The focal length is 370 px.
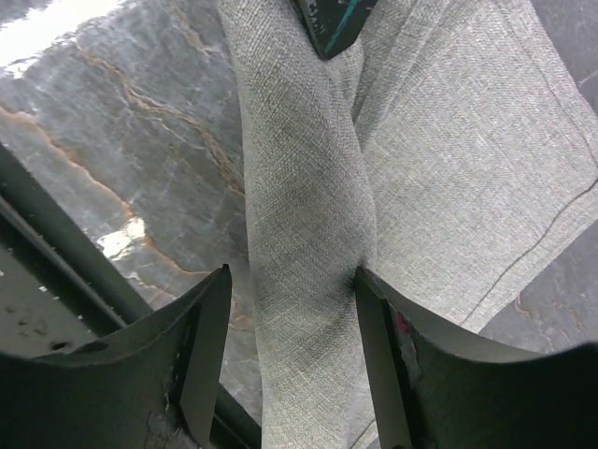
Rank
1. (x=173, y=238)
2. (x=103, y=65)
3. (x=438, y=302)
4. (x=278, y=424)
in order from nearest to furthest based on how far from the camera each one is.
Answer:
(x=103, y=65)
(x=173, y=238)
(x=278, y=424)
(x=438, y=302)

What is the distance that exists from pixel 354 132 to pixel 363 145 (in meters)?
0.017

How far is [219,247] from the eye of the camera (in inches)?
6.14

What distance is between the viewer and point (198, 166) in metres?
0.142

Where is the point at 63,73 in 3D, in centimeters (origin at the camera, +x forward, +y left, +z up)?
(11.9, 7.7, 5.0)

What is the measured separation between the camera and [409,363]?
3.11 inches

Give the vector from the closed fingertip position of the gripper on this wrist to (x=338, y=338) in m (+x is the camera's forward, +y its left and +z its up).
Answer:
(0.006, -0.019, -0.027)

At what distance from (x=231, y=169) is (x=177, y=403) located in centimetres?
8.9

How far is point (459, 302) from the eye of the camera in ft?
0.673

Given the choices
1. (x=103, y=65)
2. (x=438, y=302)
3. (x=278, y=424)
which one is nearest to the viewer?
(x=103, y=65)

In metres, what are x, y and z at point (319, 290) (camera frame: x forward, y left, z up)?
(0.146, -0.009, -0.026)

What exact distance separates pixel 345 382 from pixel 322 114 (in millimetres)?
116

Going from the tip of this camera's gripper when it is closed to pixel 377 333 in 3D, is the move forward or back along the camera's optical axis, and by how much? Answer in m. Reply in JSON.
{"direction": "back", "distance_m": 0.039}

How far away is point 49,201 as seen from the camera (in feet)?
0.435

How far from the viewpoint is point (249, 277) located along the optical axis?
165 mm

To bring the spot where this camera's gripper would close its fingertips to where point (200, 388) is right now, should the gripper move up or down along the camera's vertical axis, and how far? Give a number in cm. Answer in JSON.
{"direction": "down", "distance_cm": 2.5}

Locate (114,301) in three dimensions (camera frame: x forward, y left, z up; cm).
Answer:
(15.4, 7.8, -3.2)

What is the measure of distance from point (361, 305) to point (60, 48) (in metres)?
0.134

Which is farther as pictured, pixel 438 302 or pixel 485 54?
pixel 438 302

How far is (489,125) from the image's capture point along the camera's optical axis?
16.9cm

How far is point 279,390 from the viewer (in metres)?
0.162

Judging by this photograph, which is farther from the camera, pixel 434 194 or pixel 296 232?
pixel 434 194

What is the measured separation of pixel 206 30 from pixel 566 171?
7.50 inches

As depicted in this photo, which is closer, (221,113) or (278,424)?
(221,113)

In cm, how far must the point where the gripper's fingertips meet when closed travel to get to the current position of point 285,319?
1.8

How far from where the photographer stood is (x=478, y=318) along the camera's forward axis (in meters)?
0.214

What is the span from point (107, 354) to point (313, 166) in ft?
0.288
